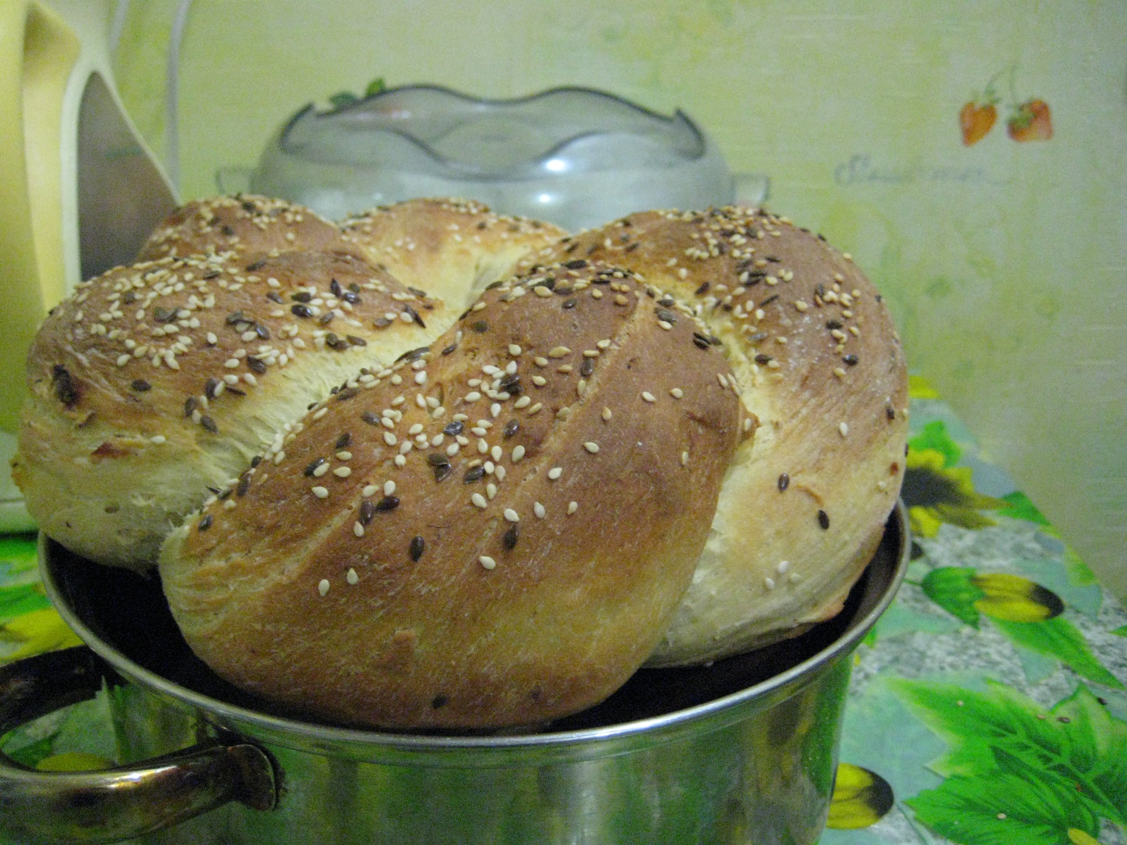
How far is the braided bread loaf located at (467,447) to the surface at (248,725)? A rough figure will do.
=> 8 centimeters
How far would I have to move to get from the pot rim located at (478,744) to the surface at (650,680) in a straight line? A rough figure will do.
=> 9 centimeters
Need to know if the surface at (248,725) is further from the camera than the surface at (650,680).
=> nope
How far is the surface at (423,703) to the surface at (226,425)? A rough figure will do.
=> 10 centimeters
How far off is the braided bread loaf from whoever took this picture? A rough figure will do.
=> 32 centimeters
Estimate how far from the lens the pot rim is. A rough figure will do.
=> 29 centimeters
